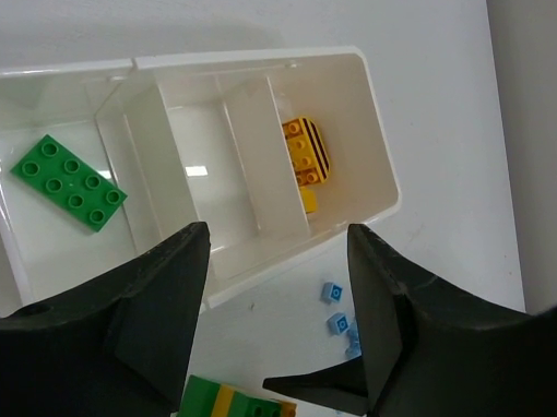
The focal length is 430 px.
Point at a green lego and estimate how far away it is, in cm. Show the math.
Location: (49, 168)
Opposite edges: (54, 202), (83, 164)
Size in pixels = sqrt((83 - 54)^2 + (202 - 164)^2) = 48 px
True size: about 2.9 cm
Distance from the camera = focal length * true size / size in pixels = 430 * 2.9 / 48 = 26.0 cm
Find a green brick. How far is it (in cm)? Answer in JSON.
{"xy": [197, 404], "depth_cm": 30.8}
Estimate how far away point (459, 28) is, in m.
0.682
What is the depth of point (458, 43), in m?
0.673
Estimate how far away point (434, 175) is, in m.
0.577
